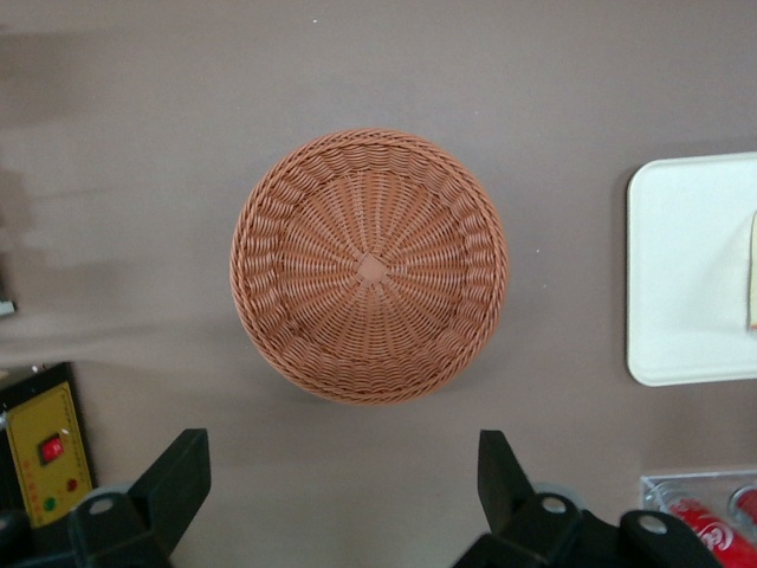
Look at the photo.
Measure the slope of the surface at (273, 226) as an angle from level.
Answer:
57 degrees
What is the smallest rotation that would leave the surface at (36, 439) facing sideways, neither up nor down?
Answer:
2 degrees
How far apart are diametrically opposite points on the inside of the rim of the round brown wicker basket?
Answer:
0.27 metres
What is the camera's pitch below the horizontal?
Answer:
82 degrees
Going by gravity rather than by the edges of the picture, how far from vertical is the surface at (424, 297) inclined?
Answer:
88 degrees
